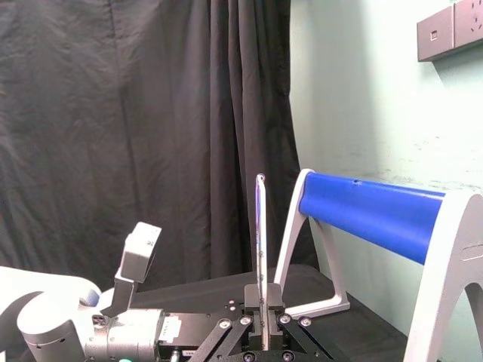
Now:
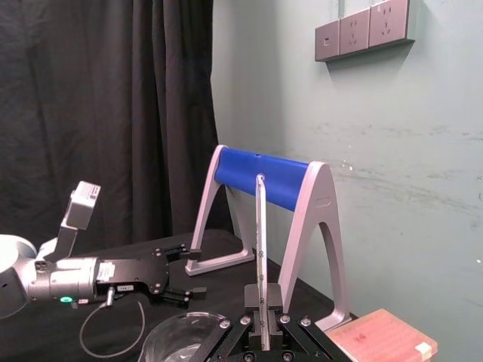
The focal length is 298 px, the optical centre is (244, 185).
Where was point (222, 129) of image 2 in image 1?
[302, 150]
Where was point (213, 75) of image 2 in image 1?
[292, 93]
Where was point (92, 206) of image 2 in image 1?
[148, 254]
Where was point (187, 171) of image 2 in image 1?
[266, 198]
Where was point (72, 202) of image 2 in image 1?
[126, 251]
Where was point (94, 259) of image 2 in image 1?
[158, 312]
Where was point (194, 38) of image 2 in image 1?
[271, 57]
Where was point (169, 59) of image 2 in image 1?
[245, 81]
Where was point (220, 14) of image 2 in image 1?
[297, 32]
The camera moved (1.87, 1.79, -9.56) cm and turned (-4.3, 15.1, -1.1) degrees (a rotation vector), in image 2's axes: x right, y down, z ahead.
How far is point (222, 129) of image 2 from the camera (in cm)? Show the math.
Same point in image 1: (302, 150)
Lens distortion: small
With the camera's turn undone = (302, 150) rotated by (4.3, -15.1, 1.1) degrees = (224, 128)
Parallax in x = 224 - 222 = 2 px, too small to triangulate
Depth ~ 144.1 cm
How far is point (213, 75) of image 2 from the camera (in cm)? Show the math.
Same point in image 1: (292, 93)
Lens distortion: small
With the camera's turn undone = (292, 93) rotated by (4.3, -15.1, 1.1) degrees = (215, 69)
Parallax in y = 69 - 75 = -6 px, too small to triangulate
Depth ~ 144.4 cm
